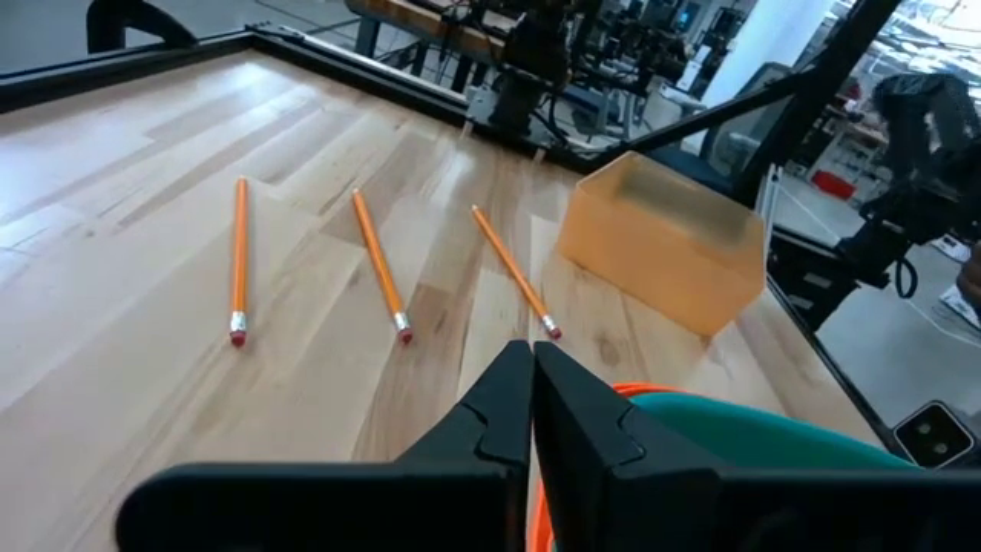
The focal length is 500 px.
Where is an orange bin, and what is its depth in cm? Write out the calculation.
Position in the image: (659, 235)
Edge pixels: (576, 186), (759, 293)
Size in pixels = √((759 − 576)² + (293 − 186)²) = 212 px
Actual size ≈ 18.1 cm
Distance from the camera = focal length × actual size ÷ size in pixels = 500 × 18.1 ÷ 212 = 42.7 cm
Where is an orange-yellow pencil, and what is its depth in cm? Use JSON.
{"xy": [239, 253], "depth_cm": 30.8}
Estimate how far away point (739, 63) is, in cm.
347.8
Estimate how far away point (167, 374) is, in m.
0.232
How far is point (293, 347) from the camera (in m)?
0.270
